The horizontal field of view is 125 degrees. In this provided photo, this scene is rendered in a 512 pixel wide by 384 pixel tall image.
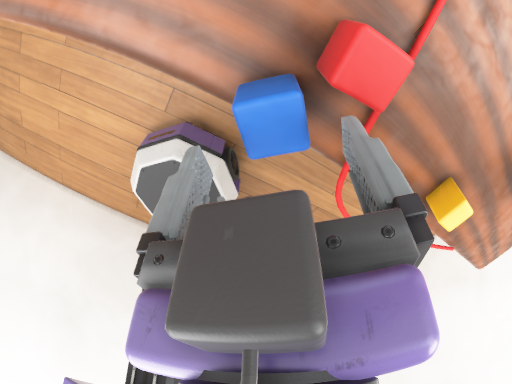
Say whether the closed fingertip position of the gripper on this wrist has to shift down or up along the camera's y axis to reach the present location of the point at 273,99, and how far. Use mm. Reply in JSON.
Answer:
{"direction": "up", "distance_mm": 30}

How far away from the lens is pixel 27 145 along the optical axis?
1055 millimetres

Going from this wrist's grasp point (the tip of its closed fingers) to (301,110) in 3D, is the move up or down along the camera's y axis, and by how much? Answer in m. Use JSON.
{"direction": "up", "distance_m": 0.025}

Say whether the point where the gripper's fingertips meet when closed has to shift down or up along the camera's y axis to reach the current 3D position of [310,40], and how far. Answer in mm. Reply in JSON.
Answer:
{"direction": "up", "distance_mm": 90}

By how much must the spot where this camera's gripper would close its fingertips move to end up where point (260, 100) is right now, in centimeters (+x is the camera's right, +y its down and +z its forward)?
(-0.8, -3.0, -0.8)

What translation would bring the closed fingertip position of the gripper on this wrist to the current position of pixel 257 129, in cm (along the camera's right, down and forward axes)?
(-1.0, -1.4, 0.6)

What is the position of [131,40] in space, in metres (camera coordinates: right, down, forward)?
(-0.107, -0.130, 0.151)

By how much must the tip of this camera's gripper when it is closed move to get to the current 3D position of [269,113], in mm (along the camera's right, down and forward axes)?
(-2, -23, -3)

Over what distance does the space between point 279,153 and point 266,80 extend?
60mm

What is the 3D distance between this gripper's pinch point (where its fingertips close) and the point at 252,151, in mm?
24

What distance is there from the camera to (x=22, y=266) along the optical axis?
0.850m

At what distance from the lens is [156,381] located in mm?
503

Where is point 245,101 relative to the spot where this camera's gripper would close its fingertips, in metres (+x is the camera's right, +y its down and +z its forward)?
(-0.018, -0.031, -0.005)

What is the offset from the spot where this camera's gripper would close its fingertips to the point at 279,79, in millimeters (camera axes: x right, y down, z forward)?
(7, -57, 11)

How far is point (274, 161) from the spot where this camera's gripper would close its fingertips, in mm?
1015

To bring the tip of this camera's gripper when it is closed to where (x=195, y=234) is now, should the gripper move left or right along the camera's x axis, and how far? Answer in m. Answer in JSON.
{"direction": "left", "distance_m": 0.025}

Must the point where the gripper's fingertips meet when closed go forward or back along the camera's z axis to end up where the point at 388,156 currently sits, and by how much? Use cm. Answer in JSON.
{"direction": "back", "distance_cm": 5.5}

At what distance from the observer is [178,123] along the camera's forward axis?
1.014m

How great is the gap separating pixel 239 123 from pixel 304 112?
4.6 centimetres

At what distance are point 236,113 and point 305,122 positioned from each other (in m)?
0.049
